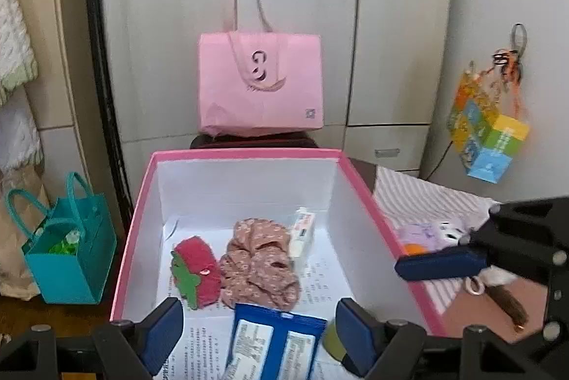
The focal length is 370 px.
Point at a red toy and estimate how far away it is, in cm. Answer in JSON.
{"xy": [193, 267], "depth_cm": 32.5}
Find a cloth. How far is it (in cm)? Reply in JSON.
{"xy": [255, 269], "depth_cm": 32.8}
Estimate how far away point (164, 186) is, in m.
0.390
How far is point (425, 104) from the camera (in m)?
1.128
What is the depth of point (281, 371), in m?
0.271
